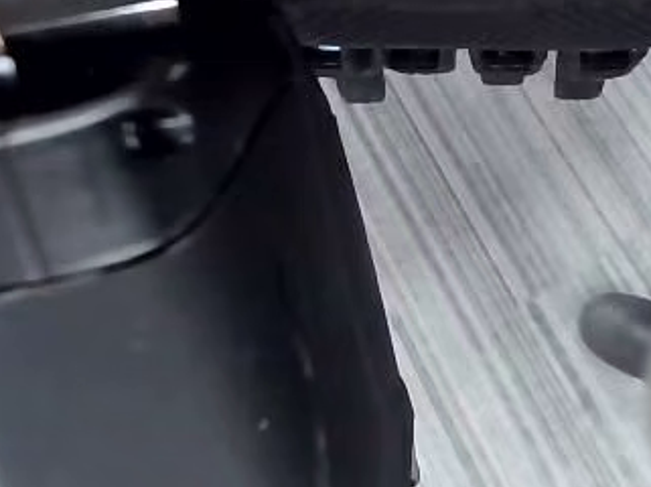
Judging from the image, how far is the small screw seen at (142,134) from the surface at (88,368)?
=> 19 mm
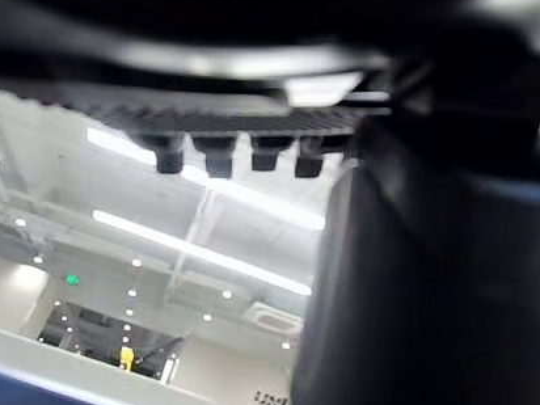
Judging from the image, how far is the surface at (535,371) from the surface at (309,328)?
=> 32 mm
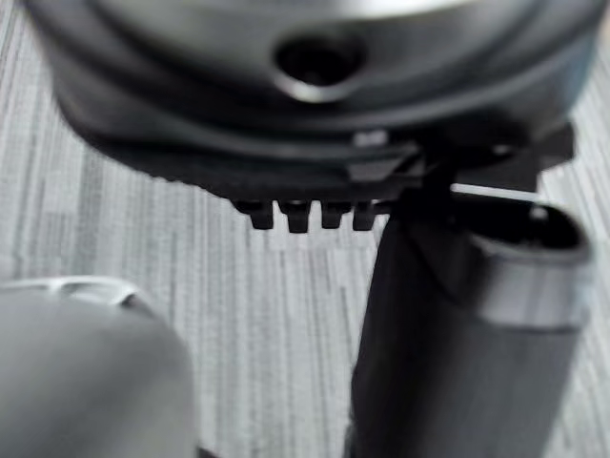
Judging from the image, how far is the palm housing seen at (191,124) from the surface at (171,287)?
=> 501 mm
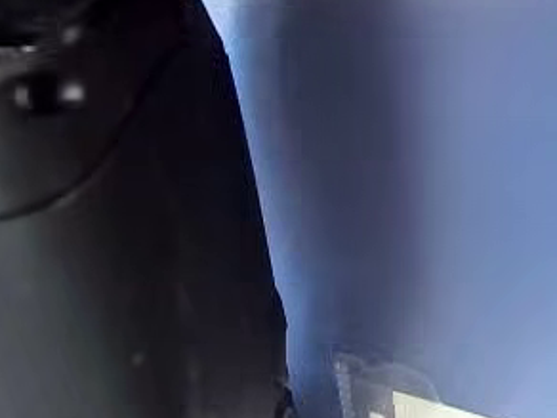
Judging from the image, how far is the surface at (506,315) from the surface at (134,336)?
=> 59 mm
